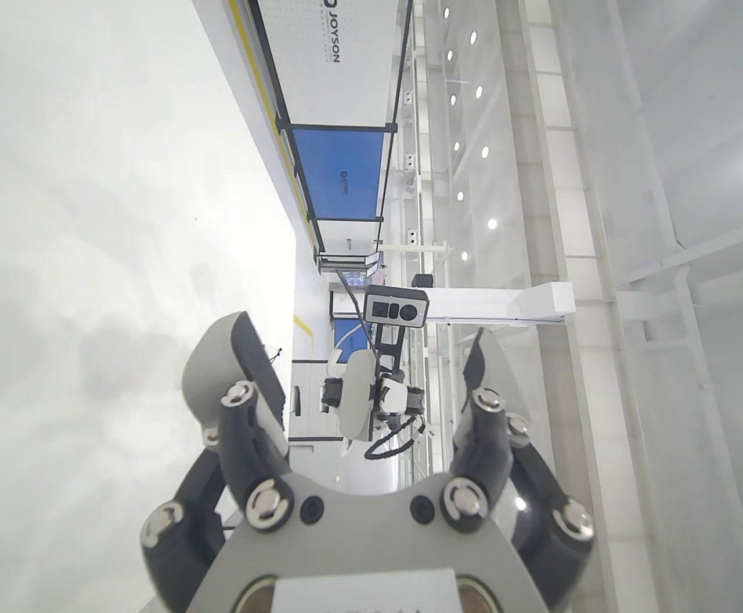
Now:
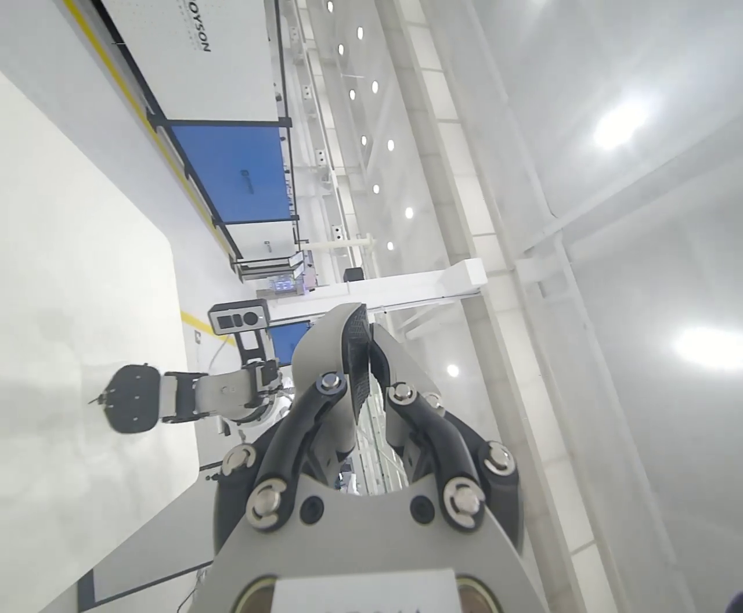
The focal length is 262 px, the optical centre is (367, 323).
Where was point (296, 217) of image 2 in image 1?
[380, 219]
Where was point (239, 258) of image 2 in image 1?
[322, 251]
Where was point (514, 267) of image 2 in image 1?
[614, 299]
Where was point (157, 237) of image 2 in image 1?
[291, 233]
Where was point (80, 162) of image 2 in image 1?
[259, 163]
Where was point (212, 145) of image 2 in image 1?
[320, 147]
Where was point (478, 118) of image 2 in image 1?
[596, 129]
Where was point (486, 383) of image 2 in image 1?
[555, 423]
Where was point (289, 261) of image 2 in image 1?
[365, 260]
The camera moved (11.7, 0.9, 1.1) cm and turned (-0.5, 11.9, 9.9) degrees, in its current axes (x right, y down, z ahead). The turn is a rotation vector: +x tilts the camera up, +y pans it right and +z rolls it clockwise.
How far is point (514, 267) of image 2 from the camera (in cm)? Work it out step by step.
In image 1: (614, 299)
Lens distortion: small
Corrected for the turn = (614, 299) rotated by (0.5, -11.9, -9.9) degrees = (521, 269)
Parallax in x = 521 - 514 = 7 px, too small to triangulate
Estimated depth ≈ 304.7 cm
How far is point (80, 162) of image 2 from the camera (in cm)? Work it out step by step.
In image 1: (259, 163)
Lens distortion: too large to triangulate
Estimated depth ≈ 38.3 cm
